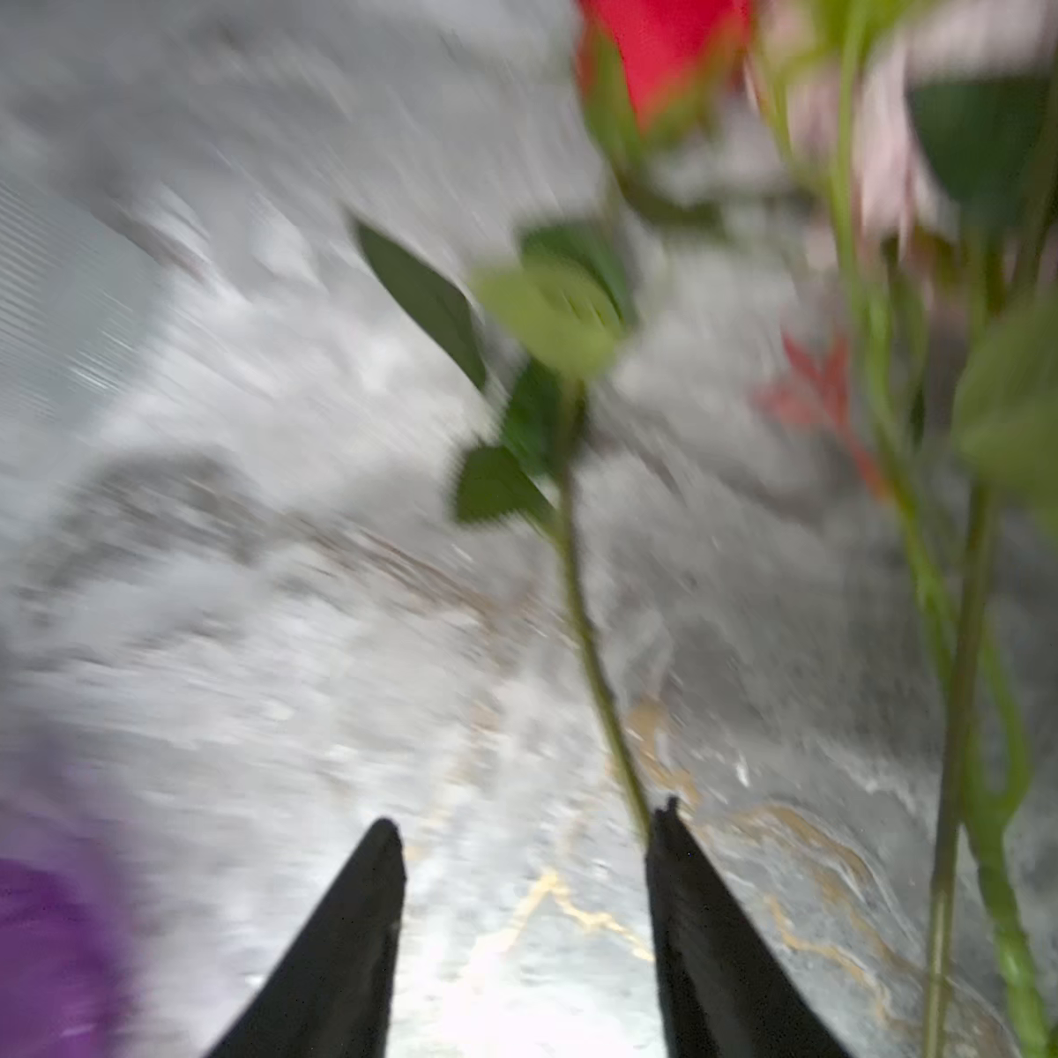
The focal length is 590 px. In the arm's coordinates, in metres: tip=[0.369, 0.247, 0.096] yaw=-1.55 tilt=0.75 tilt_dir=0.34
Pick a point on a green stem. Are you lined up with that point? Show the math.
Green stem: at (635, 795)
Where the gripper would land if it went straight down: (602, 768)
Offset right in the picture ≈ 0.010 m
Offset up in the picture ≈ -0.007 m
Picture right, in the arm's axes = (cos(yaw), sin(yaw)) = (cos(-1.55), sin(-1.55)) = (0.021, -1.000)
Picture up, in the arm's axes = (-sin(yaw), cos(yaw)) = (1.000, 0.021)
Move = offset right · picture right + offset up · picture up = 0.010 · (0.021, -1.000) + (-0.007) · (1.000, 0.021) = (-0.007, -0.010) m
New position = tip + move = (0.369, 0.247) + (-0.007, -0.010) = (0.362, 0.237) m
Length of the move = √((-0.007)² + (-0.010)²) = 0.012 m
Lined up (within 0.02 m)? 0.012 < 0.02, so yes
